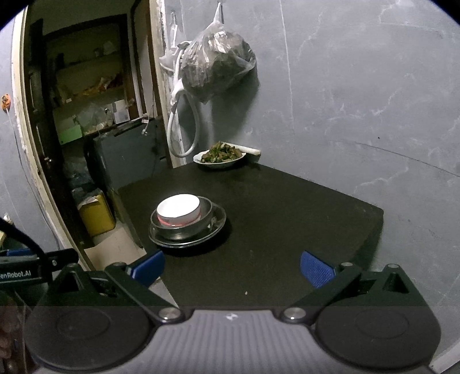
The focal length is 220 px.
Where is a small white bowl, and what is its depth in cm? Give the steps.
Position in the image: (178, 209)
Opposite edges: (157, 212), (200, 207)
Size in pixels = √((200 - 157)² + (212 - 207)²) = 43 px
True size ≈ 8.4 cm
Distance = focal length × true size / size in pixels = 220 × 8.4 / 43 = 43.0 cm
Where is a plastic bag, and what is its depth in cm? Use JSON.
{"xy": [218, 59], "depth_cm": 55.0}
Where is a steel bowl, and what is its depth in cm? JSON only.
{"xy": [179, 233], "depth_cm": 38.5}
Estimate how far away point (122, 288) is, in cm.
6.7
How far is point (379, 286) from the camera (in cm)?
6.6
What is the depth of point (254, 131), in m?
0.74
